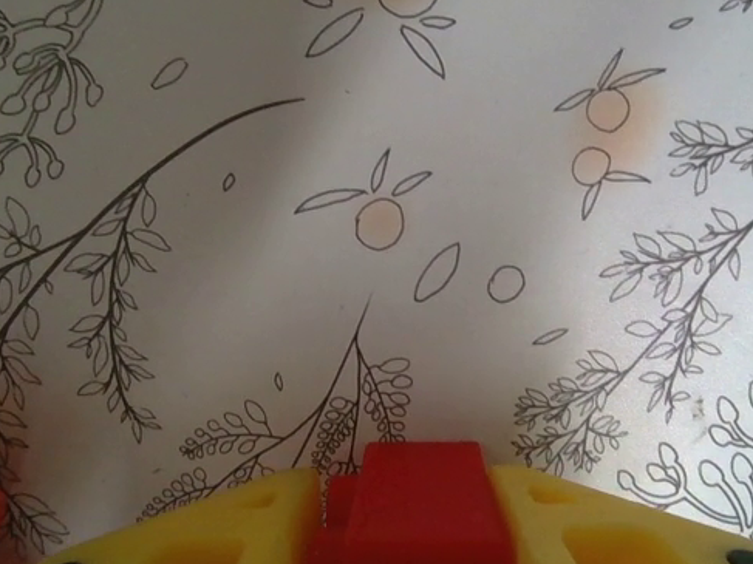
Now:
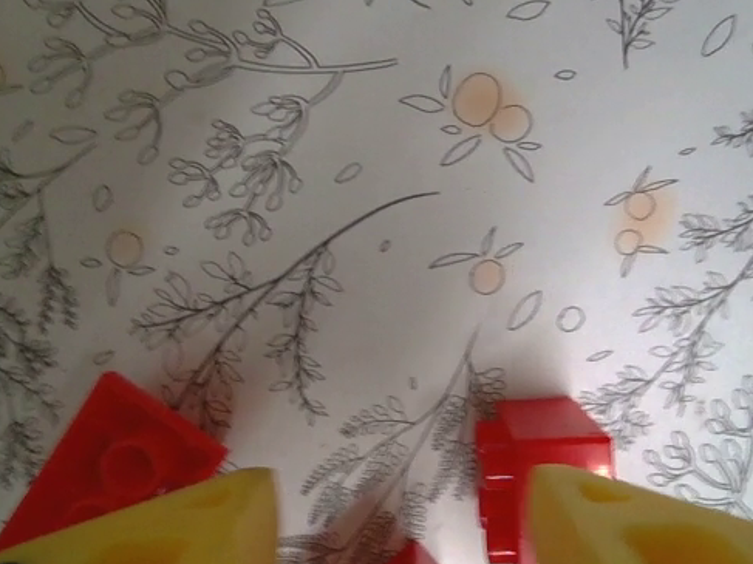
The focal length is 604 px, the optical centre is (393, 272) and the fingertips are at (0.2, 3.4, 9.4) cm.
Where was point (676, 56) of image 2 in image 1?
out of view
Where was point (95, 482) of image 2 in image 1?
out of view
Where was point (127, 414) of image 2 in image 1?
out of view
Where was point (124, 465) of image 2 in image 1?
out of view
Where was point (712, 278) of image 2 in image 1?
[716, 219]
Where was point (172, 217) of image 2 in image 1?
out of view
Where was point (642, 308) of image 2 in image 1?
[613, 265]
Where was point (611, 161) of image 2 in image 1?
[563, 43]
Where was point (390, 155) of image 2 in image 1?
[230, 44]
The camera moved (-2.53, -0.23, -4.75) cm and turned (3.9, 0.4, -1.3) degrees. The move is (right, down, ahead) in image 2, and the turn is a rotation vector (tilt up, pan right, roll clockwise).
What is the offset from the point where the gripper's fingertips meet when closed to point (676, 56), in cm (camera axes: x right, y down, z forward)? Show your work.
In image 1: out of view, so can't triangulate
Estimated depth ≈ 14.2 cm
Right of the camera = (x − centre x) × depth / focal length = (676 − 393) × 14.2 / 604 = 6.7 cm
Down from the camera = (y − centre y) × depth / focal length = (56 − 272) × 14.2 / 604 = -5.1 cm
From the fingertips = (right, down, depth) − fingertips = (6.7, -5.1, 14.2) − (0.2, 3.4, 9.4) = (6.5, -8.5, 4.8) cm
If I closed now, would that point be between the fingertips? no
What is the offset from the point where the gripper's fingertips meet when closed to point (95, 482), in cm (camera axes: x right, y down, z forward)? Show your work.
In image 1: out of view, so can't triangulate
Estimated depth ≈ 13.0 cm
Right of the camera = (x − centre x) × depth / focal length = (95 − 393) × 13.0 / 604 = -6.4 cm
Down from the camera = (y − centre y) × depth / focal length = (482 − 272) × 13.0 / 604 = 4.5 cm
From the fingertips = (right, down, depth) − fingertips = (-6.4, 4.5, 13.0) − (0.2, 3.4, 9.4) = (-6.6, 1.1, 3.6) cm
If I closed now, would that point be between the fingertips? no
